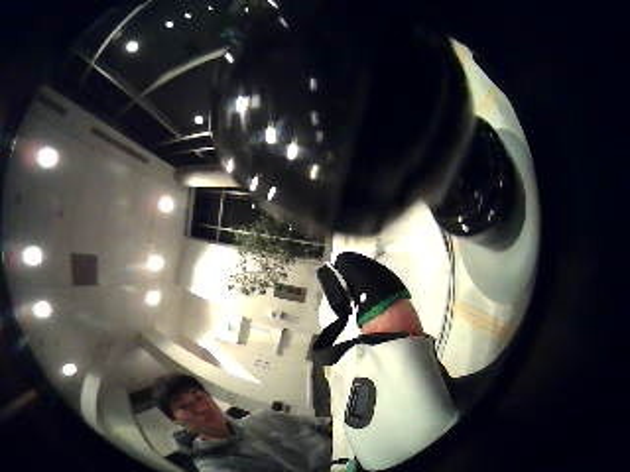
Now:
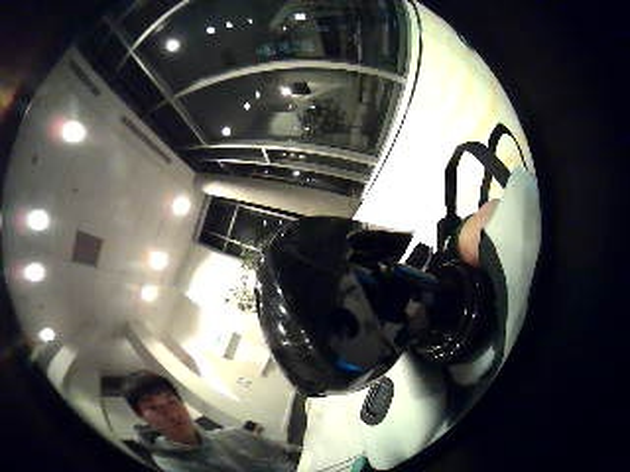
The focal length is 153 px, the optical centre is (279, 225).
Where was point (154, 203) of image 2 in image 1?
[139, 207]
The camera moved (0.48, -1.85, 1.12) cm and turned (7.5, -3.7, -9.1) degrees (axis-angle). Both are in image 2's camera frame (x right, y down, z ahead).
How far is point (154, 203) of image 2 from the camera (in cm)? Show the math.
Same point in image 1: (139, 207)
Lens distortion: too large to triangulate
Depth ≈ 265.0 cm
